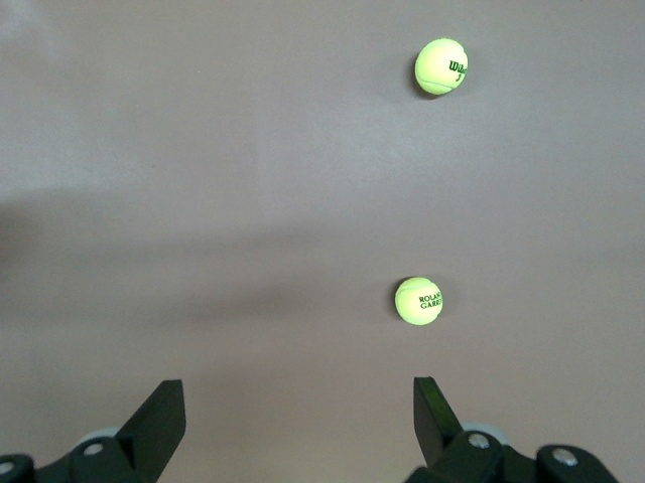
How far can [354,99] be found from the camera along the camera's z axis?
1.820 feet

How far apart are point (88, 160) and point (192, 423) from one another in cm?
44.7

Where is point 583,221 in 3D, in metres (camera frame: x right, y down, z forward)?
(0.385, -0.032, 0.576)

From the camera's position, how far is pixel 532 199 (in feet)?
1.879

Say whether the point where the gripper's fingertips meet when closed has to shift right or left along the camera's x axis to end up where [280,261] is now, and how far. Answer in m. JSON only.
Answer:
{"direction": "left", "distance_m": 0.056}

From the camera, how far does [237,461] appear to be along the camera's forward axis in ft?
2.134

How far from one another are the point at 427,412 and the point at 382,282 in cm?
47.3

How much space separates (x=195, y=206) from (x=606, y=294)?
0.641 metres

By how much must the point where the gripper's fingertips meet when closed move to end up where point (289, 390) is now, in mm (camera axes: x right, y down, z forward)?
(-46, 179, 464)

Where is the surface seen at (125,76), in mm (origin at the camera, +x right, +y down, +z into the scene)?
(-287, -239, 555)

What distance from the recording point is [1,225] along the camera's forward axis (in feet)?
1.942

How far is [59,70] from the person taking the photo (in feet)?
1.823

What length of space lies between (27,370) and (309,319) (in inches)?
18.53

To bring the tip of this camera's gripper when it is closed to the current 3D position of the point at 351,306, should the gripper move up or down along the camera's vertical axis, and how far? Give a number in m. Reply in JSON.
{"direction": "down", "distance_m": 0.038}

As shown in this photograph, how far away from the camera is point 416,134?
1.841 feet

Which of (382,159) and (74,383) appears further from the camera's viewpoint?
(74,383)

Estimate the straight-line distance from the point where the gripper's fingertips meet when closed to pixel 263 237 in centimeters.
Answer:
43.8

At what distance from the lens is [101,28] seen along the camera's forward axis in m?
0.546

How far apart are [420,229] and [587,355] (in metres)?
0.336

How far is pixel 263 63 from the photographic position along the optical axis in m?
0.549

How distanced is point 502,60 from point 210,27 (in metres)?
0.413

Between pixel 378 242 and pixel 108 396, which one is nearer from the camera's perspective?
pixel 378 242

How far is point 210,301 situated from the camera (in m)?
0.606

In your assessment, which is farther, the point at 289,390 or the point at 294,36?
the point at 289,390

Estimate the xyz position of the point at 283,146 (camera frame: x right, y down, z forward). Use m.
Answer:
(-0.060, -0.141, 0.567)
